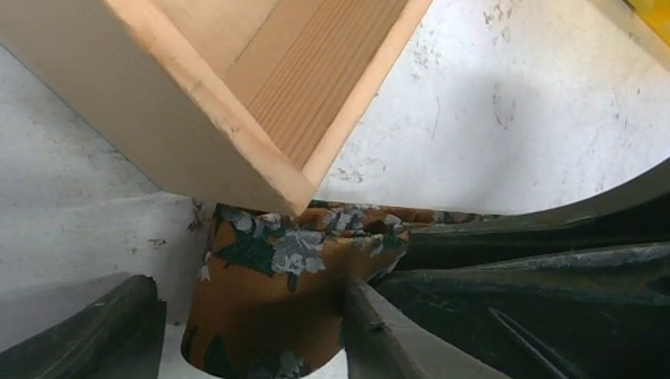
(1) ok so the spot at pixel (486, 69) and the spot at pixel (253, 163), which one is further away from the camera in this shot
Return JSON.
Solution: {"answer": "spot at pixel (486, 69)"}
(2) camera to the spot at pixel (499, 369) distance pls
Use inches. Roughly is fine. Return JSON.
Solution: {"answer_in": 7}
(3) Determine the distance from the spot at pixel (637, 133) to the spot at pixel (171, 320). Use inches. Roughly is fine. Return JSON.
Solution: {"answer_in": 15}
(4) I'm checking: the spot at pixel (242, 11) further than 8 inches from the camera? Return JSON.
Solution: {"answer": false}
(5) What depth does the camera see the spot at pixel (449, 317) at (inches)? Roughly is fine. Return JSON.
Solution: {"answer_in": 7}
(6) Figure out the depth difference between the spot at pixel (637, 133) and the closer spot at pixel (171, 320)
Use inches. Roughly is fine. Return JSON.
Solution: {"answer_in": 11}
